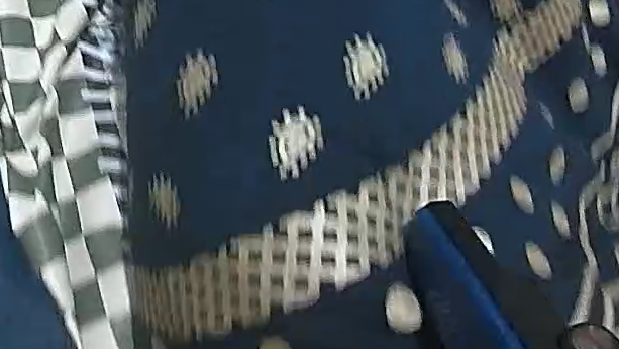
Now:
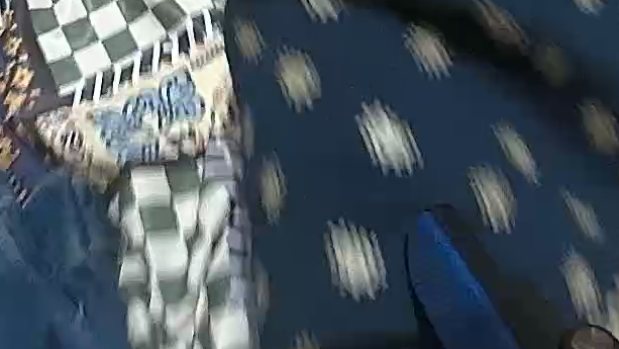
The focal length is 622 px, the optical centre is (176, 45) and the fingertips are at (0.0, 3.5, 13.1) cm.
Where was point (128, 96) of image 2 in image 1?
out of view
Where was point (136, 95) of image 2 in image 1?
out of view
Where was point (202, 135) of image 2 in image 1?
out of view
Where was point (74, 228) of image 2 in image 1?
out of view
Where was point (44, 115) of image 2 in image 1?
out of view
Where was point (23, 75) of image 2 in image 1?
out of view
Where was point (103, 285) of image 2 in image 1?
out of view
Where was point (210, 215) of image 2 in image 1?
[66, 27]
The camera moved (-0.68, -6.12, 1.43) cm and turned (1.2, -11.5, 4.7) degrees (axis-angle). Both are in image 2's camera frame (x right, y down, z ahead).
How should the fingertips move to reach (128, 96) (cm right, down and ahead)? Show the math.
Match in image 1: out of view, so can't triangulate
Depth by eye ≈ 27.2 cm
Right of the camera = (x − centre x) × depth ÷ focal length = (128 − 176) × 27.2 ÷ 622 = -2.1 cm
Down from the camera = (y − centre y) × depth ÷ focal length = (96 − 45) × 27.2 ÷ 622 = 2.2 cm
From the fingertips = (right, down, depth) − fingertips = (-2.1, 2.2, 27.2) − (0.0, 3.5, 13.1) = (-2.1, -1.3, 14.1) cm
If I closed now, would that point be between the fingertips? no
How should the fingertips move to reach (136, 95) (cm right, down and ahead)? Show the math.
Match in image 1: out of view, so can't triangulate
Depth by eye ≈ 27.2 cm
Right of the camera = (x − centre x) × depth ÷ focal length = (136 − 176) × 27.2 ÷ 622 = -1.7 cm
Down from the camera = (y − centre y) × depth ÷ focal length = (95 − 45) × 27.2 ÷ 622 = 2.2 cm
From the fingertips = (right, down, depth) − fingertips = (-1.7, 2.2, 27.2) − (0.0, 3.5, 13.1) = (-1.7, -1.3, 14.1) cm
If I closed now, would that point be between the fingertips? no
